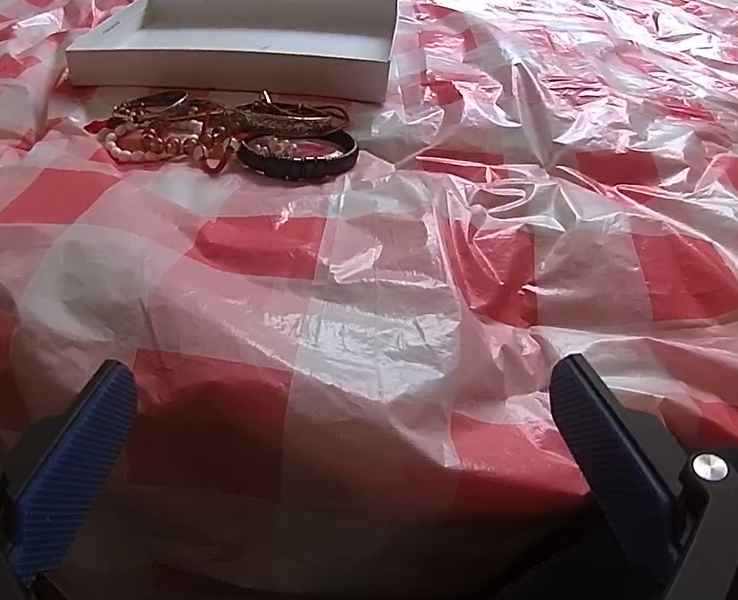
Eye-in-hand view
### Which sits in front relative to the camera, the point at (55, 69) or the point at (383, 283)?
the point at (383, 283)

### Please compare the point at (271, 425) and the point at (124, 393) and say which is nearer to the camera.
the point at (124, 393)

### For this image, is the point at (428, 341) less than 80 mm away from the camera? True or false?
false

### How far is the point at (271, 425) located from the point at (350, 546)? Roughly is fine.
57 mm

